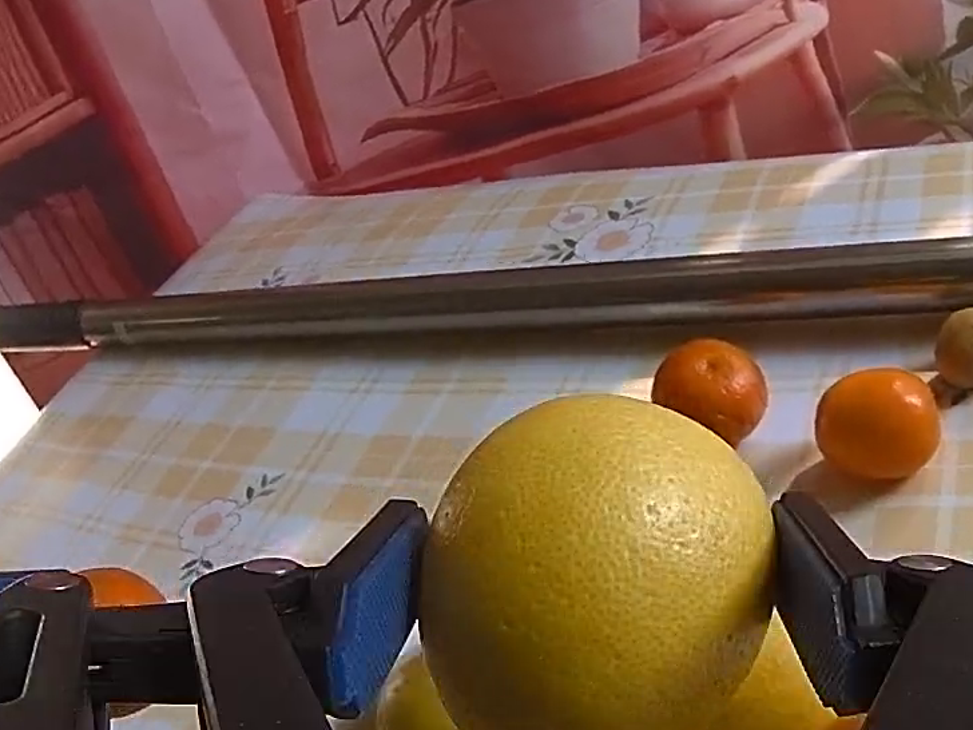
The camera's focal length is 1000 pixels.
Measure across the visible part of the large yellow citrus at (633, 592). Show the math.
Physical size ≈ 4.4 cm
Edge pixels: (421, 592), (770, 592)
Apparent size = 770 - 421 = 349 px
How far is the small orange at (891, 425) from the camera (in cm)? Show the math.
Physical size ≈ 4.0 cm
Edge pixels: (814, 425), (940, 425)
Apparent size = 940 - 814 = 126 px
Depth = focal length × physical size / apparent size = 1000 × 4.0 / 126 = 31.7 cm
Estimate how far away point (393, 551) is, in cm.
11.9
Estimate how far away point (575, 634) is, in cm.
11.1
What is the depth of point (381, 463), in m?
0.39
